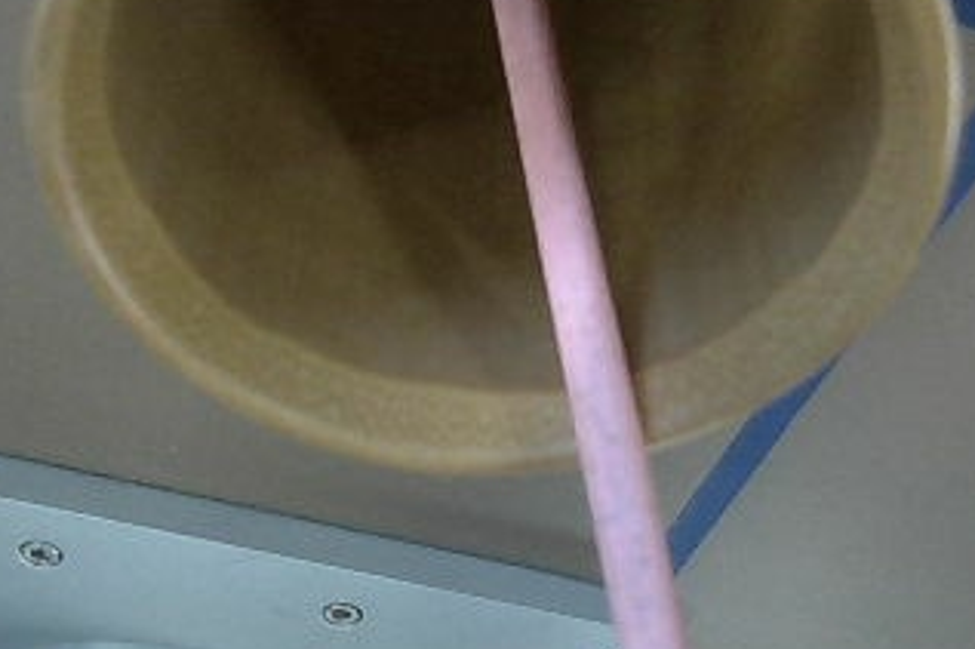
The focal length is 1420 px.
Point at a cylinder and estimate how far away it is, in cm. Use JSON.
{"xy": [269, 121], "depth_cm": 16.8}
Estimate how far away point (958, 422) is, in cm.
33.7
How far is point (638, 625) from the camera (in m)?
0.13
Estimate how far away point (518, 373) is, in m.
0.16
